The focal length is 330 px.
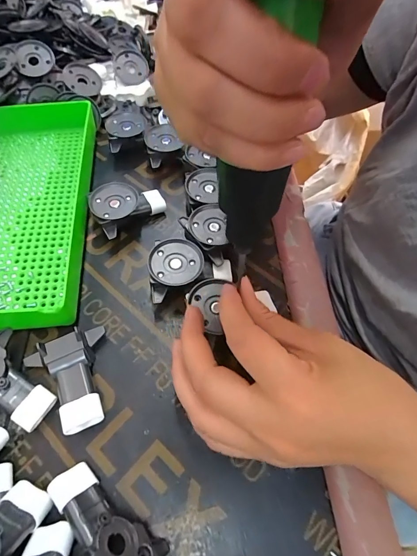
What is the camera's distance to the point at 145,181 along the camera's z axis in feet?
1.10

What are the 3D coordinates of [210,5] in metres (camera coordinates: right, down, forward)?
(0.000, -0.076, 0.090)

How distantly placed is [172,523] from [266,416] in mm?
97

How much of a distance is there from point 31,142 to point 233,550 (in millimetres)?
395

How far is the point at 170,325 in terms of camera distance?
0.840ft

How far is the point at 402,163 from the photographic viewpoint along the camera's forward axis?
0.826 feet

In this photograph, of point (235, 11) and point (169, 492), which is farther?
point (169, 492)

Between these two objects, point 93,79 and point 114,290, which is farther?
point 93,79

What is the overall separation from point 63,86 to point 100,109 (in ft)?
0.17

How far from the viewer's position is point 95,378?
9.20 inches

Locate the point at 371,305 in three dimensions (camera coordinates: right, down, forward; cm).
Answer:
(14.5, 2.4, 30.8)

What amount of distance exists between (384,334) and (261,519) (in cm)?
18.4

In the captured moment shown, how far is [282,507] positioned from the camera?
8.00 inches

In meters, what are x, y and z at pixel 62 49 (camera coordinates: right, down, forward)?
(-0.176, -0.276, 0.379)

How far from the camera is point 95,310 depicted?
0.855 feet

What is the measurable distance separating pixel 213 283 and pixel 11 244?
0.18m

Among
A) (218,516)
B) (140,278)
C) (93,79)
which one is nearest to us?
(218,516)

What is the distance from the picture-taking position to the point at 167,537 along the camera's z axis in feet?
0.63

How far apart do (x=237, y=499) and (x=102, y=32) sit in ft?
1.74

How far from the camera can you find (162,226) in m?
0.31

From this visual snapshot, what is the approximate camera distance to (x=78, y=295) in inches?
10.38

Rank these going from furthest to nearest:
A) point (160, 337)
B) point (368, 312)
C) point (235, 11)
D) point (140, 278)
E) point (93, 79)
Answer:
point (93, 79), point (368, 312), point (140, 278), point (160, 337), point (235, 11)

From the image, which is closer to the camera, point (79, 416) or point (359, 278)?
point (79, 416)
